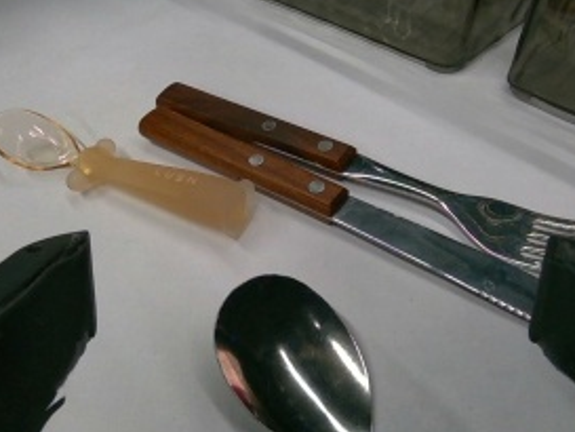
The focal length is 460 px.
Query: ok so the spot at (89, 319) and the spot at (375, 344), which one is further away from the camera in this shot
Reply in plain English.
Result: the spot at (375, 344)
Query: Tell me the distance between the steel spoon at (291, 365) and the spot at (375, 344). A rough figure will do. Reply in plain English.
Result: It comes to 3 centimetres.
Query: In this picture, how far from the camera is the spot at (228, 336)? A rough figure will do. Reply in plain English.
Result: It's about 12 centimetres away.
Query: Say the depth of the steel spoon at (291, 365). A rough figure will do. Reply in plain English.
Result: The depth is 12 centimetres.
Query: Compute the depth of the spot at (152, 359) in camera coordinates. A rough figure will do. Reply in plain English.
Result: The spot at (152, 359) sits about 14 centimetres away.
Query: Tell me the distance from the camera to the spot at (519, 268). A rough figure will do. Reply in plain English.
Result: 14 centimetres from the camera.
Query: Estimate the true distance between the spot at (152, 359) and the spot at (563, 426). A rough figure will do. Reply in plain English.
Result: Best guess: 11 centimetres.
